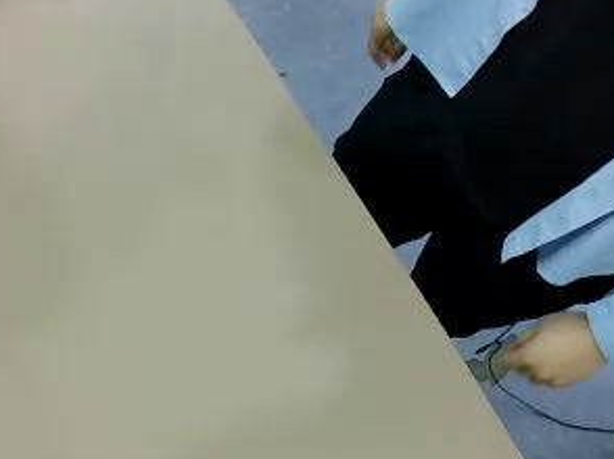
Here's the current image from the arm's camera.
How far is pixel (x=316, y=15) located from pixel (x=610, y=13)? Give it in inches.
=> Around 68.0 inches, point to point.
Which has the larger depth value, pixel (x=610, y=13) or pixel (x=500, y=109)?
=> Looks like pixel (x=500, y=109).
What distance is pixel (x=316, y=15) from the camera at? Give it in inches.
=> The depth is 87.8 inches.
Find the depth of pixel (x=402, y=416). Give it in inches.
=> 26.4 inches or so.
